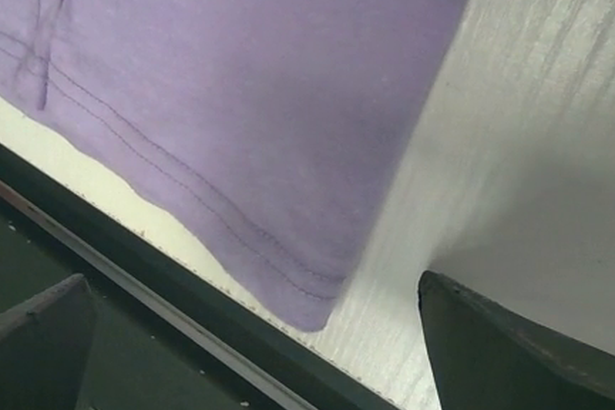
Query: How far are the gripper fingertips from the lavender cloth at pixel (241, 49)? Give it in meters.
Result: about 0.071 m
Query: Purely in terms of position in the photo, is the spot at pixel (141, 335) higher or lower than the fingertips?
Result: lower
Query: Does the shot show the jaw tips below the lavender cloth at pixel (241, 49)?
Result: yes
